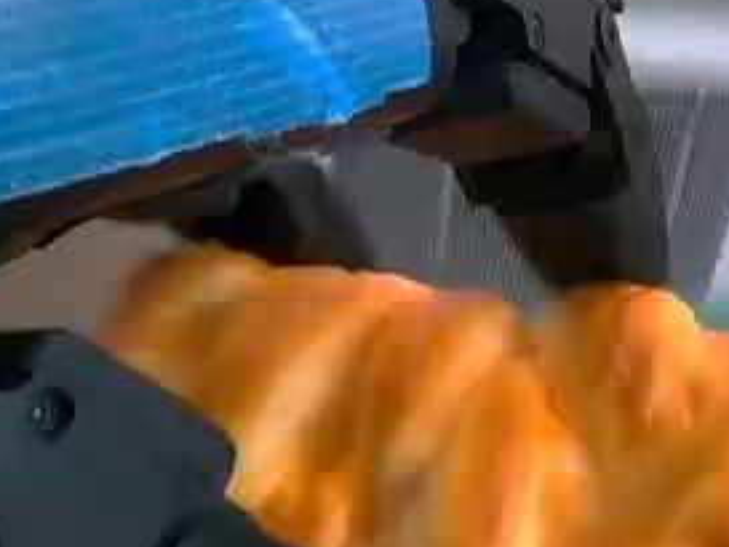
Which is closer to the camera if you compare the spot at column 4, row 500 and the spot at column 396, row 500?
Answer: spot at column 4, row 500
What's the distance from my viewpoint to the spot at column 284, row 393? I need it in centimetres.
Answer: 14.0
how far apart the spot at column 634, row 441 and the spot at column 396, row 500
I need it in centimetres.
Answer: 3.2
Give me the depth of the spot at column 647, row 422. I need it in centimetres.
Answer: 13.5
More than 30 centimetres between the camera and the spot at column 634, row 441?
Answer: Nope.
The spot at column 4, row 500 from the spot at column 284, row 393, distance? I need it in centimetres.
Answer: 6.1
